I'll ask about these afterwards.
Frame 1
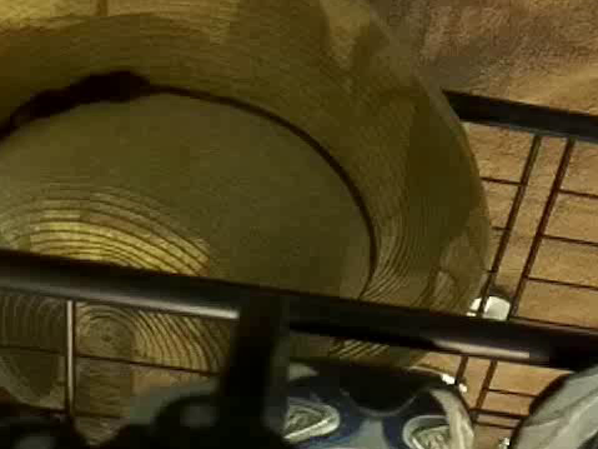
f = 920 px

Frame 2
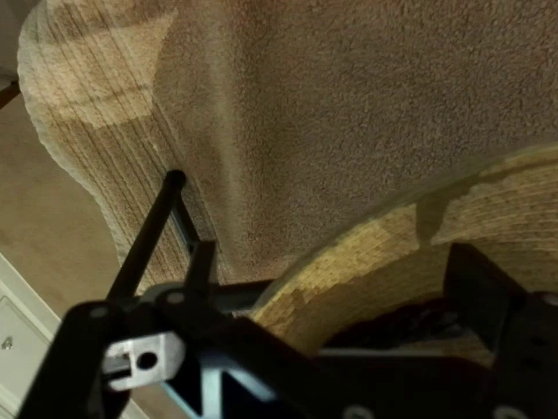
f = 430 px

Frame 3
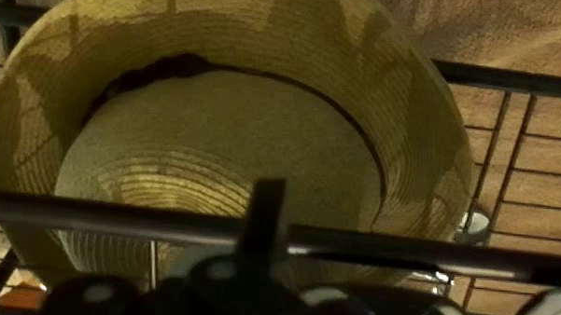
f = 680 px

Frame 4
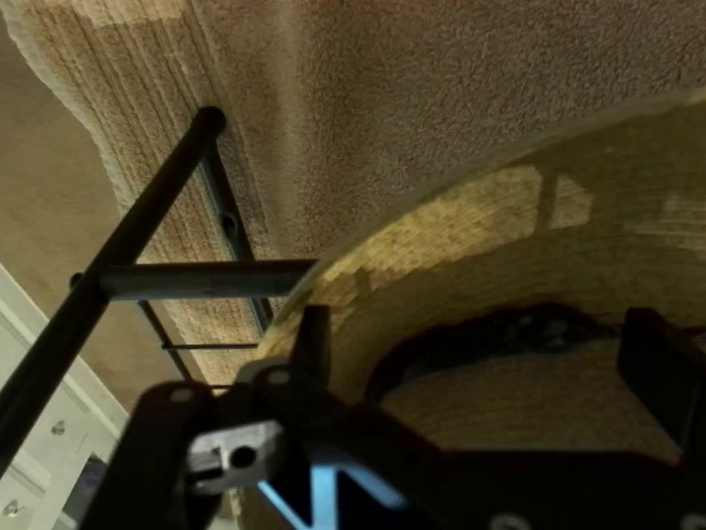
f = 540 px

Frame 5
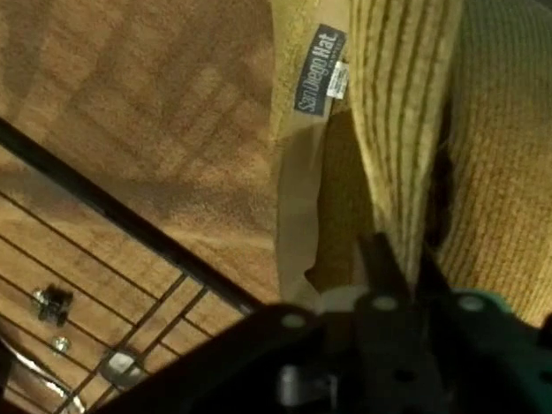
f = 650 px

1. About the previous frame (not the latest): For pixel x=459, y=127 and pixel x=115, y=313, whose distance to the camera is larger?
Pixel x=115, y=313
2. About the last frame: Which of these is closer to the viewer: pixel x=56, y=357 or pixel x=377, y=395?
Pixel x=377, y=395
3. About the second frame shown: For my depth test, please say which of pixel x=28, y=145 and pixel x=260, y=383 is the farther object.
Pixel x=28, y=145
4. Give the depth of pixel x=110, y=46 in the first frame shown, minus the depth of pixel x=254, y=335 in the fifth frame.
328 millimeters
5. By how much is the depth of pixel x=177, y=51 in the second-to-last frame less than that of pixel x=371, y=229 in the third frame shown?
163 millimeters
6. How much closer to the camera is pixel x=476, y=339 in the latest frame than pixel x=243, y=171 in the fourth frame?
229 millimeters
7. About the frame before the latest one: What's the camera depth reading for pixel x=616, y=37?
265 millimeters
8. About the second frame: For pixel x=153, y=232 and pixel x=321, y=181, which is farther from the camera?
Pixel x=321, y=181
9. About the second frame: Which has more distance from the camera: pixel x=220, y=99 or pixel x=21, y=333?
Pixel x=21, y=333
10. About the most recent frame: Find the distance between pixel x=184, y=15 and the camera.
490 millimeters
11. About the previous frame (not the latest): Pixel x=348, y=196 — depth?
343 millimeters
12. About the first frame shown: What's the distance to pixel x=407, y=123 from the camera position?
448 millimeters
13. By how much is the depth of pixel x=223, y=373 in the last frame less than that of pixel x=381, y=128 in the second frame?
211 millimeters
